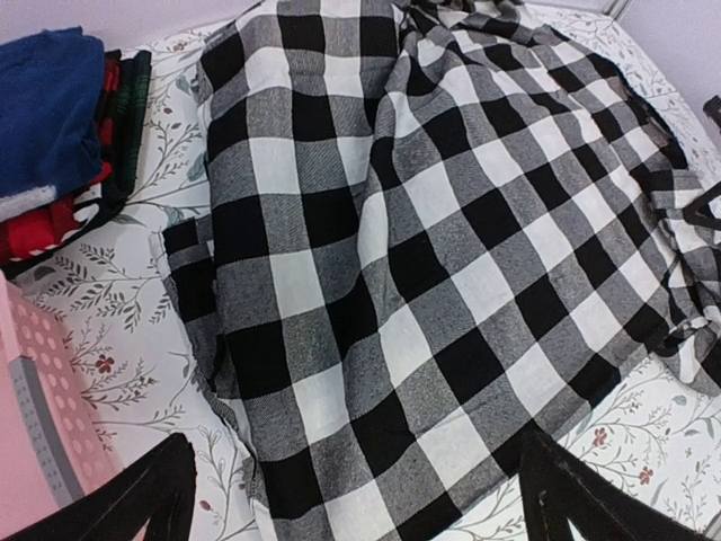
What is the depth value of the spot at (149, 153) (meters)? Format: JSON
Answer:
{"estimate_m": 0.283}
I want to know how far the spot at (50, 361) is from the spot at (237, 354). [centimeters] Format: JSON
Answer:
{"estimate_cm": 12.8}
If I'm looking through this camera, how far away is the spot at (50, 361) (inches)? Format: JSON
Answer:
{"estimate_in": 7.3}
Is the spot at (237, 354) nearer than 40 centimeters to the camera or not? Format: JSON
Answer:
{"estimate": true}
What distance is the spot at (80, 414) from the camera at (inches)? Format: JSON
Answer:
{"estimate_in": 7.6}
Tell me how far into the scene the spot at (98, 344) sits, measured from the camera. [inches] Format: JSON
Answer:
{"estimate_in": 8.9}
